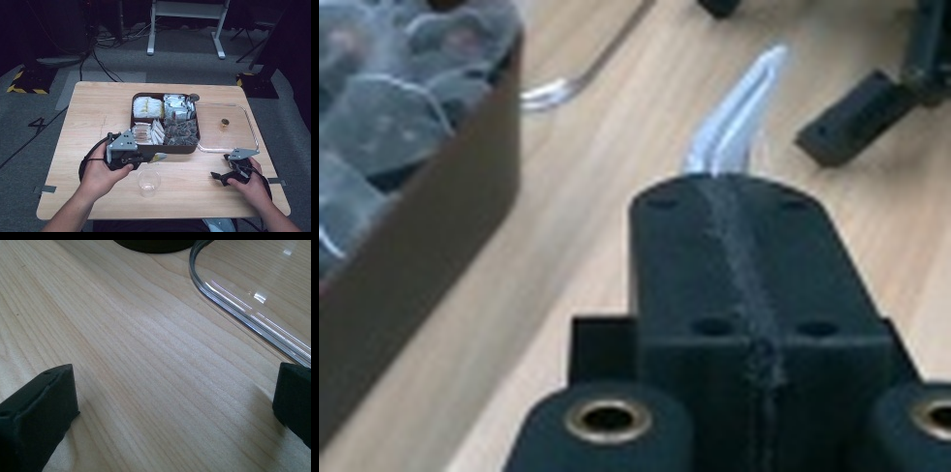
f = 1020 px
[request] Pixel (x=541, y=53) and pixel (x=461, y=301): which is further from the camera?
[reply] Pixel (x=541, y=53)
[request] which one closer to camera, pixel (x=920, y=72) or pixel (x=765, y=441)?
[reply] Pixel (x=765, y=441)
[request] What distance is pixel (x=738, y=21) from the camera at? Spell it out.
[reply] Forty-four centimetres
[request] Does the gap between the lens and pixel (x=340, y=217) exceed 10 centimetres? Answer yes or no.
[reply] Yes
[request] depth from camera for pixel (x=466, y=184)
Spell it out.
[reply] Thirty-one centimetres
